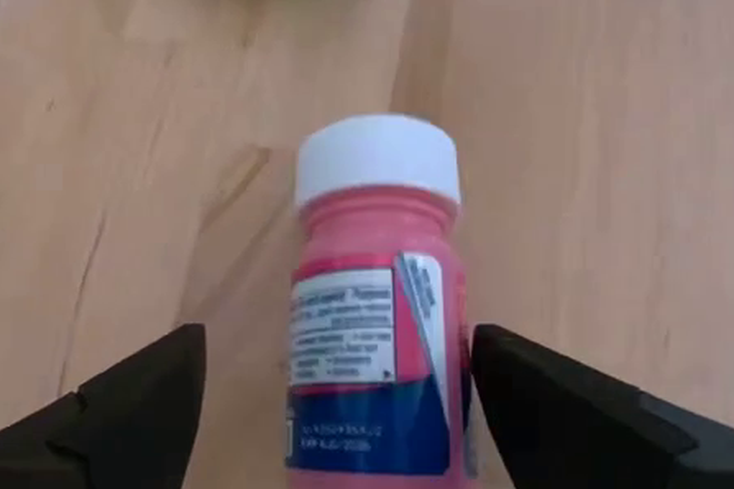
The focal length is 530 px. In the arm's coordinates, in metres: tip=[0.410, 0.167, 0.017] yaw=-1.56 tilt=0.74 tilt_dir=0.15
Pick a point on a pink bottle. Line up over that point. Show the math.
Pink bottle: at (376, 452)
Spot straight below the gripper: (346, 343)
Error right in the image ≈ 0.005 m
Error up in the image ≈ -0.021 m
Image right, in the arm's axes = (cos(yaw), sin(yaw)) = (cos(-1.56), sin(-1.56)) = (0.011, -1.000)
Image up, in the arm's axes = (-sin(yaw), cos(yaw)) = (1.000, 0.011)
Move = error right × image right + error up × image up = 0.005 × (0.011, -1.000) + (-0.021) × (1.000, 0.011) = (-0.021, -0.005) m
Target = tip + move = (0.410, 0.167) + (-0.021, -0.005) = (0.389, 0.162) m
Distance to move = √((-0.021)² + (-0.005)²) = 0.022 m
Lined up to begin with (within 0.02 m)? 0.022 ≥ 0.02, so no
